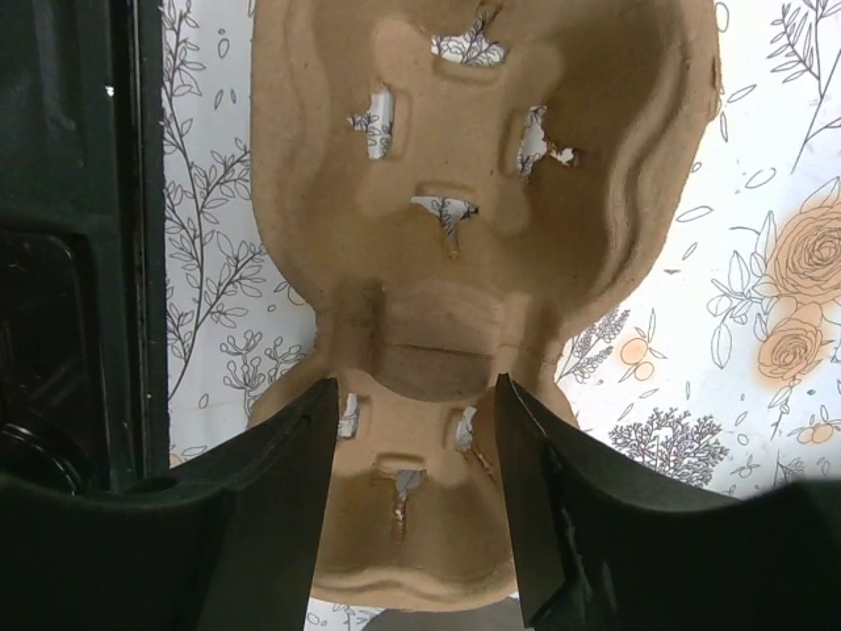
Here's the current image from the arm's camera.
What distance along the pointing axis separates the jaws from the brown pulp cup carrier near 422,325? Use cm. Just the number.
0.6

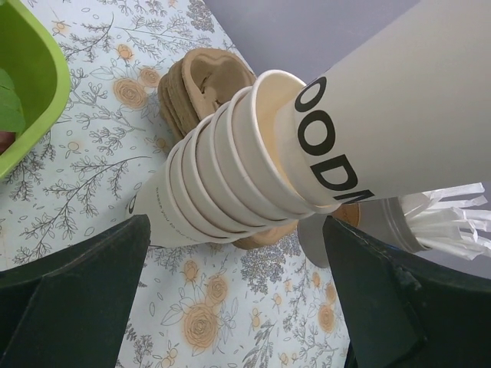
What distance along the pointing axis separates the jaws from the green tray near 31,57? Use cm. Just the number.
13.2

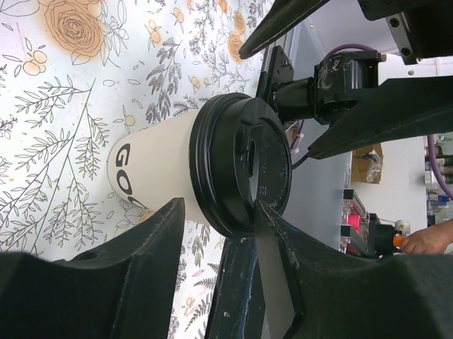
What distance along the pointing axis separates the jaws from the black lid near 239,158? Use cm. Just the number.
1.3

